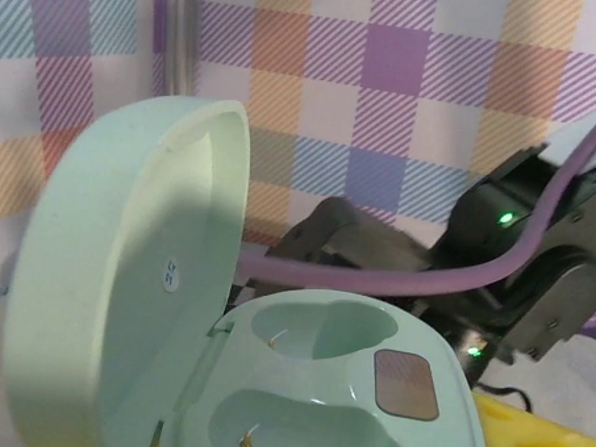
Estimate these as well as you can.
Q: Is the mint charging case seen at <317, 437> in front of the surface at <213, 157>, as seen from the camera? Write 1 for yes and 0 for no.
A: 1
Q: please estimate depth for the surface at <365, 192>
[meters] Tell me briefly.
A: The surface at <365, 192> has a depth from the camera of 0.795m.
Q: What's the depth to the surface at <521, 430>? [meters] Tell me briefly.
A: From where the picture was taken, the surface at <521, 430> is about 0.070m away.
